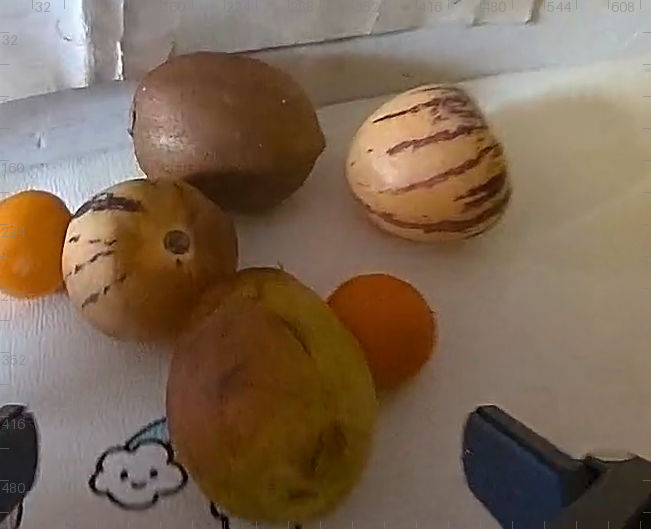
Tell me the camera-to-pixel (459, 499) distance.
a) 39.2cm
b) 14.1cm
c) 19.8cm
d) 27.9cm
c
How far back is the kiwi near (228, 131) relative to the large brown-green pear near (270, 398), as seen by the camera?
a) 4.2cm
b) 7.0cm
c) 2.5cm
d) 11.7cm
b
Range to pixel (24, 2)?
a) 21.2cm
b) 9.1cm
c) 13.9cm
a
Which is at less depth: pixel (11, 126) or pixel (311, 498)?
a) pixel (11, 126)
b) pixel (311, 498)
b
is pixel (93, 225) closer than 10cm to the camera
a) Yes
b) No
b
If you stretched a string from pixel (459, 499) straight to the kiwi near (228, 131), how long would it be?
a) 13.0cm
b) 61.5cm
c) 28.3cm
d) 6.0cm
a
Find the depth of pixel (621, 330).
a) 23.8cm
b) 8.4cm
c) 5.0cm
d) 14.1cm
a
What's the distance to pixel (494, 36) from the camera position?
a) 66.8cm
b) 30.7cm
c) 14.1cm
b
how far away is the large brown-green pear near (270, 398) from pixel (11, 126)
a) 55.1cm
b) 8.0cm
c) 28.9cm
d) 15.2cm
d
